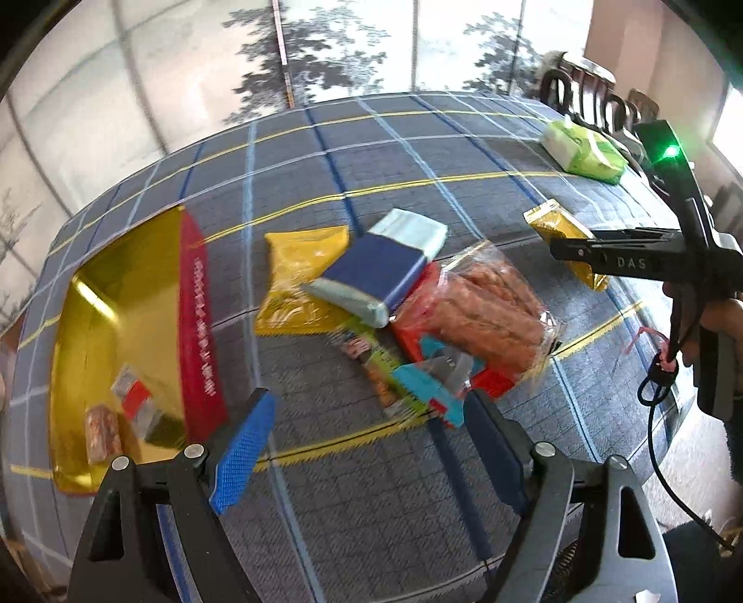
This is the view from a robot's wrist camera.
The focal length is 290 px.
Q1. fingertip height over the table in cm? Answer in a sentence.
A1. To bring its tips level with the table, the hand must descend 4.5 centimetres.

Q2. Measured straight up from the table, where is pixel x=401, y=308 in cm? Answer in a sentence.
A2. Pixel x=401, y=308 is 1.8 centimetres above the table.

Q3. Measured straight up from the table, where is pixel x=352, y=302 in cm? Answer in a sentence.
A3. Relative to the table, the height of pixel x=352, y=302 is 3.0 centimetres.

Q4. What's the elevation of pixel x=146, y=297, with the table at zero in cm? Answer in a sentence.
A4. Relative to the table, the height of pixel x=146, y=297 is 0.0 centimetres.

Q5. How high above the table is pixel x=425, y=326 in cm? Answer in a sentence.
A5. Pixel x=425, y=326 is 1.9 centimetres above the table.

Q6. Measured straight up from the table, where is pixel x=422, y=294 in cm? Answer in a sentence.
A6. Relative to the table, the height of pixel x=422, y=294 is 2.1 centimetres.

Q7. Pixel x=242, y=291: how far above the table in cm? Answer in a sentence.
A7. Pixel x=242, y=291 is 0.0 centimetres above the table.

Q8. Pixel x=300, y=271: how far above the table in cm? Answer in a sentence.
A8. Pixel x=300, y=271 is 1.7 centimetres above the table.

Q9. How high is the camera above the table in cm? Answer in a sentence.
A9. The lens's height over the table is 17.6 centimetres.

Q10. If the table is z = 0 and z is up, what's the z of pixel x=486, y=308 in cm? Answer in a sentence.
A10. Measured up from the table, pixel x=486, y=308 is at 3.4 centimetres.

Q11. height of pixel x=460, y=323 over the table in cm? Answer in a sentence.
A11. Relative to the table, the height of pixel x=460, y=323 is 2.9 centimetres.

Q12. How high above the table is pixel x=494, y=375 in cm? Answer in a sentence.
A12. Pixel x=494, y=375 is 2.0 centimetres above the table.

